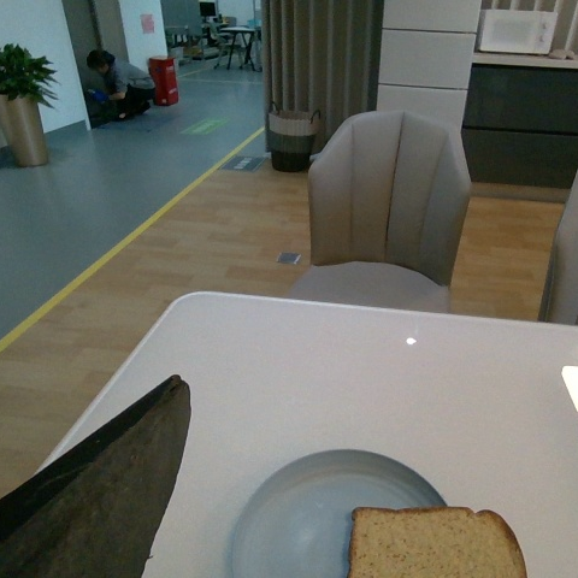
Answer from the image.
Q1. what's the forward distance to the plate near (306, 513) from the fingertips along the gripper's axis
Report lengths in mm.
A1. The plate near (306, 513) is 215 mm ahead.

Q2. vertical gripper-frame offset to the plate near (306, 513), in mm?
A2. Just 340 mm down.

Q3. How far do I shift left or right to line up with the plate near (306, 513), in mm?
A3. 42 mm left, more or less.

